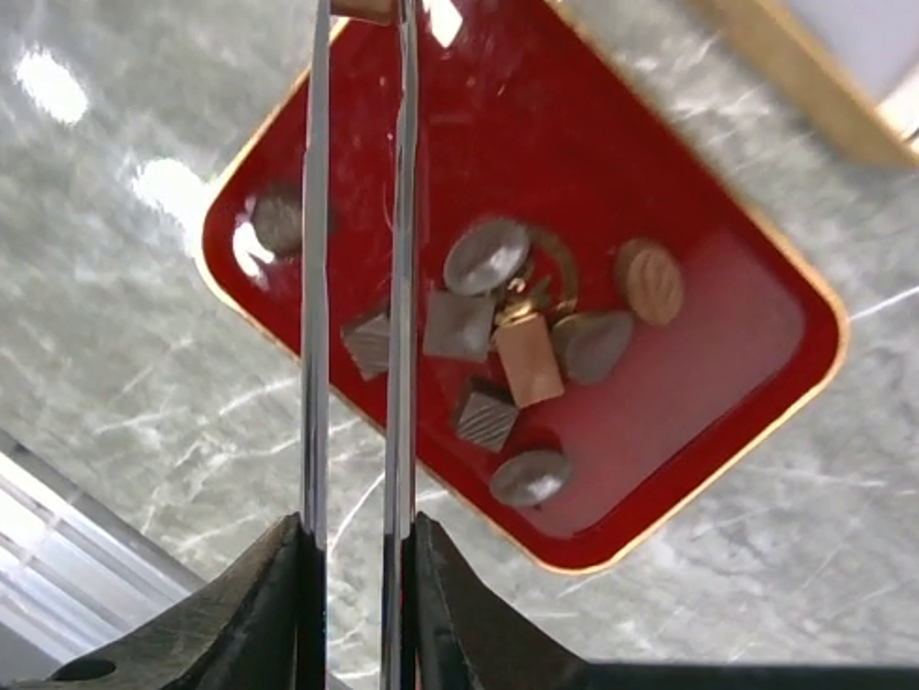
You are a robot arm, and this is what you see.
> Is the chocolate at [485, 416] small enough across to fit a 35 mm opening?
Yep
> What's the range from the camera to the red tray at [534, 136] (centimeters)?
29.5 cm
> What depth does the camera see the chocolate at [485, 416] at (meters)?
0.324 m
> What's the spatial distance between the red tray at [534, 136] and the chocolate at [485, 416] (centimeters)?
11.6 cm
